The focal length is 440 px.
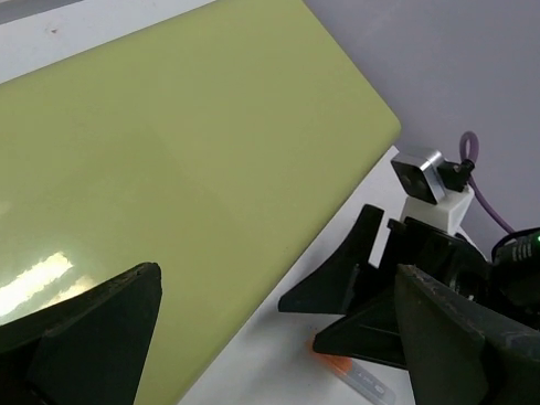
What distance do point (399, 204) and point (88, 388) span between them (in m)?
0.568

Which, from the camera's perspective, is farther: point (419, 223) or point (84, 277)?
point (419, 223)

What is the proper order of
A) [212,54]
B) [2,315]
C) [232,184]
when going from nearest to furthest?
[2,315] < [232,184] < [212,54]

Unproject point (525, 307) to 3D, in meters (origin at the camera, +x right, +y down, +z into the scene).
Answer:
(0.194, 0.079, 0.314)

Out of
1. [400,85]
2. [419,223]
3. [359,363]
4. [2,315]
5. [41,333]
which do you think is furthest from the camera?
[400,85]

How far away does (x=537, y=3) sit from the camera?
0.509 m

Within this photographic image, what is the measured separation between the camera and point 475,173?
26.06 inches

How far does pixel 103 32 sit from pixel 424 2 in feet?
1.329

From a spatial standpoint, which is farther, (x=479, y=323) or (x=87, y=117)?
(x=87, y=117)

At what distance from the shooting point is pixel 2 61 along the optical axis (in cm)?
40.3

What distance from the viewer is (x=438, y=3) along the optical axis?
56.9cm

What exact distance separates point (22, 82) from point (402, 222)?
0.281 metres

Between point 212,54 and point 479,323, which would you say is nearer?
point 479,323

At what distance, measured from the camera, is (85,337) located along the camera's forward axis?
0.098 m

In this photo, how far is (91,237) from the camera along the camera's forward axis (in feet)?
0.568

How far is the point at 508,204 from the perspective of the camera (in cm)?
65.9

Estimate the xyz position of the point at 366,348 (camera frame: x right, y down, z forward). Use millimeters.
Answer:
(68, 104, 300)

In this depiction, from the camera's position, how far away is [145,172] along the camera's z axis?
0.197 m

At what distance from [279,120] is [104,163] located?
0.344 feet

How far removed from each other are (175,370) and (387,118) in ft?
0.739

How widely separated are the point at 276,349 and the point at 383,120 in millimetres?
248

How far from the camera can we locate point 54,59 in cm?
42.8

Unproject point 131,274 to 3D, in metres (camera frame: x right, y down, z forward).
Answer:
(-0.041, 0.022, 0.131)
